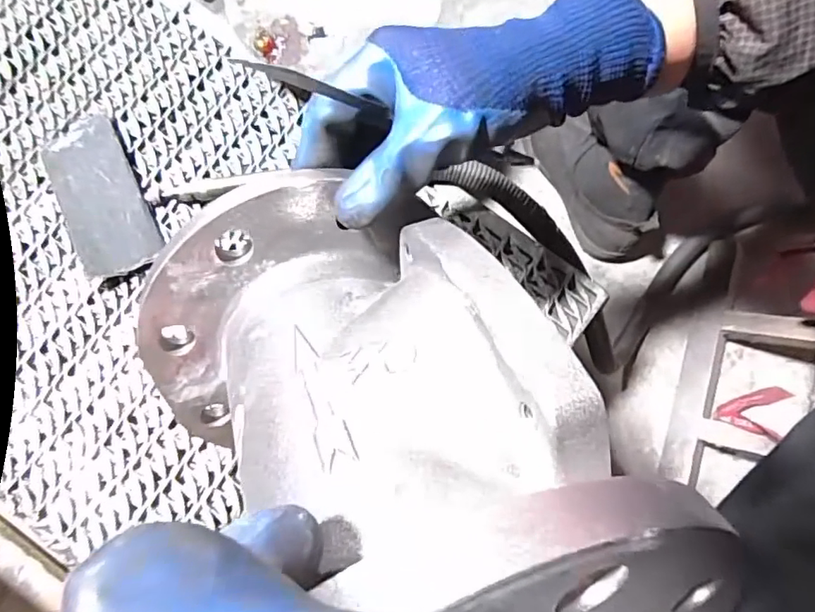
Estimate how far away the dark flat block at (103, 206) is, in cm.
42.1
